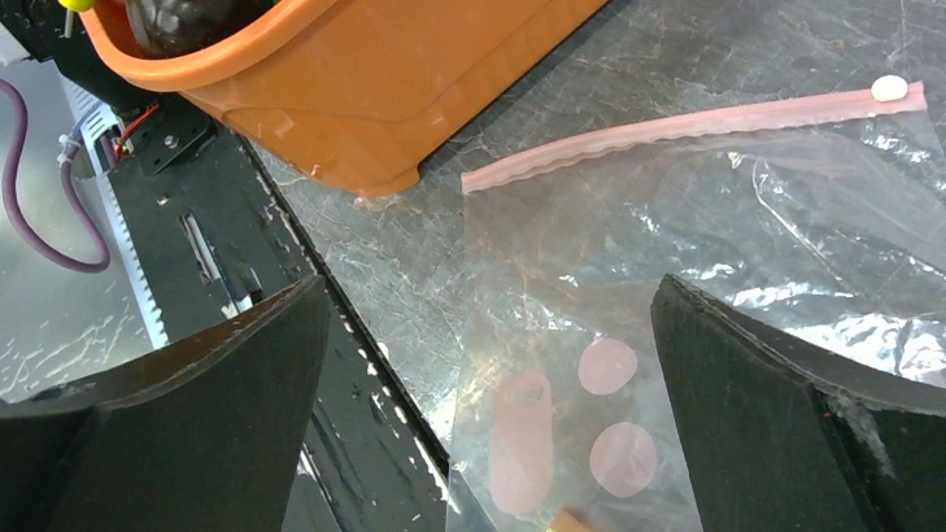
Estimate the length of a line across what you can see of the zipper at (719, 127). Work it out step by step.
Physical size ≈ 26.0 cm
Edges: (463, 174), (923, 90)
Size in pixels = √((923 - 463)² + (174 - 90)²) = 468 px
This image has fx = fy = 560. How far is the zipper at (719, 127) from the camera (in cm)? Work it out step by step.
Depth = focal length × physical size / size in pixels = 560 × 26.0 / 468 = 31.1 cm
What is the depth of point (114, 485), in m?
0.07
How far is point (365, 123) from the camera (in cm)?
30.3
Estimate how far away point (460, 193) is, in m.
0.37
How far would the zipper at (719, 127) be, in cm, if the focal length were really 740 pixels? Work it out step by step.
Depth = focal length × physical size / size in pixels = 740 × 26.0 / 468 = 41.1 cm
